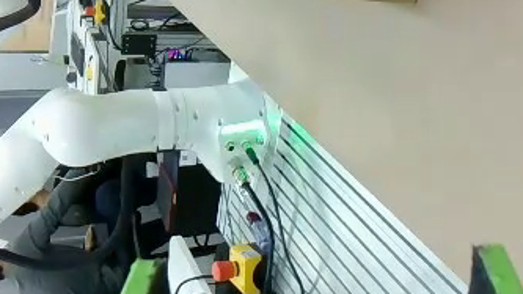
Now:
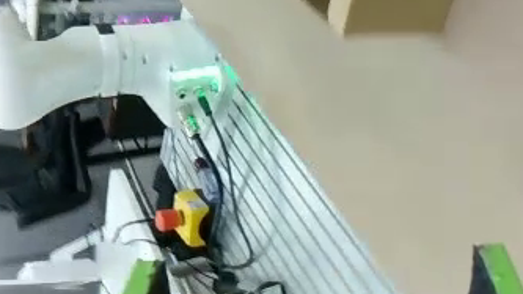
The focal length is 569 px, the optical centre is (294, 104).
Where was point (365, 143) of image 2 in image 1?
[376, 116]
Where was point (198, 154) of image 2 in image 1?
[250, 208]
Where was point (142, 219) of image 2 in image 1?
[199, 275]
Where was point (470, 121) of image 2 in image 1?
[450, 64]
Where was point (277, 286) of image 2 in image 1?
out of view
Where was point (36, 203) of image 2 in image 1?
out of view
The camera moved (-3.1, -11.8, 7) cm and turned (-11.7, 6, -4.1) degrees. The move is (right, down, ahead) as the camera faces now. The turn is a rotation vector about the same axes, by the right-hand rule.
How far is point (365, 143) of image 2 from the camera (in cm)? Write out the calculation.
In image 1: (376, 116)
Lens distortion: small
Without the rotation = (376, 116) rotated by (11.7, -6, 4.1) degrees = (320, 3)
Shift in y = 3 - 143 = -140 px
Pixels from centre = 3 - 104 = -101 px
Depth = (focal length * move down - pixels from centre * move ahead) / shift = (569 * (-11.8) - (-101) * 7) / (-140) = (-6714.2 - (-707)) / (-140) = -6007.2 / (-140) = 42.9 cm
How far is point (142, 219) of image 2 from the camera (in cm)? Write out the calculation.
In image 1: (199, 275)
Lens distortion: too large to triangulate
Depth by eye: about 101.4 cm
